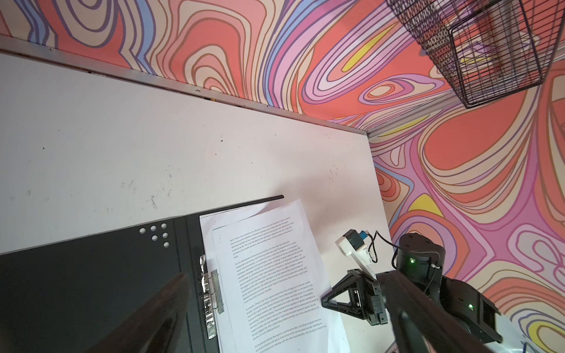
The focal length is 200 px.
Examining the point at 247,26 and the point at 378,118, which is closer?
the point at 247,26

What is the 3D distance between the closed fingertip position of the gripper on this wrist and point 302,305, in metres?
0.433

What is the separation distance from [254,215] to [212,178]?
0.119 metres

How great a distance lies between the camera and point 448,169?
703mm

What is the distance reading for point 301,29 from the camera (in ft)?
1.227

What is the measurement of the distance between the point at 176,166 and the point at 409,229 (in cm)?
85.9

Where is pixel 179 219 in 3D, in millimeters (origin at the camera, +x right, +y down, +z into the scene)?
(-188, 77, 354)

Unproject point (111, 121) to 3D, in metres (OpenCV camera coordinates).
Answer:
(-0.287, -0.080, 0.327)

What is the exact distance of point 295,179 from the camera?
55.1cm

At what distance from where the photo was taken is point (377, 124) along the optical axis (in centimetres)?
87.1

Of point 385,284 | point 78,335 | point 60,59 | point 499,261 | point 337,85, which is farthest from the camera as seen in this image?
point 499,261

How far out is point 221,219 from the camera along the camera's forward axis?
399 millimetres

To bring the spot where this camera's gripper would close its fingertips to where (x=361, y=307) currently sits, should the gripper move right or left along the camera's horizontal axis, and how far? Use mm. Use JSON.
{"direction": "right", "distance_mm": 145}

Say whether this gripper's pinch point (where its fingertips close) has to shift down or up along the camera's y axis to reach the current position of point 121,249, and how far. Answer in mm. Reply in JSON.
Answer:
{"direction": "down", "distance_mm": 56}

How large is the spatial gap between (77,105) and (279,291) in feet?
1.582

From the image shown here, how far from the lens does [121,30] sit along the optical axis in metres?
0.313

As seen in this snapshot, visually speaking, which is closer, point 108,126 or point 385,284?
point 385,284

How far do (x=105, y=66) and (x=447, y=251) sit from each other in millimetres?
1062

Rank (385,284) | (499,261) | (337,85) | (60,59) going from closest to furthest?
(385,284) < (60,59) < (337,85) < (499,261)

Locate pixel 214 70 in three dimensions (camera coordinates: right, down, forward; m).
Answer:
(-0.148, -0.207, 0.424)

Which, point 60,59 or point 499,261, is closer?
point 60,59

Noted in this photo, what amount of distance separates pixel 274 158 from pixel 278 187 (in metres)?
0.074

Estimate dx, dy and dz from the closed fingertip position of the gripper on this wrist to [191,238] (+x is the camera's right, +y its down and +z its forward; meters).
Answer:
(-0.167, 0.059, 0.265)

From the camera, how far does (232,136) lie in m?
0.462

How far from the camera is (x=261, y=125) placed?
1.706 ft

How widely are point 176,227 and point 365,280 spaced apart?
0.361 meters

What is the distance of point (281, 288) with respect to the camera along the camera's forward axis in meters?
0.442
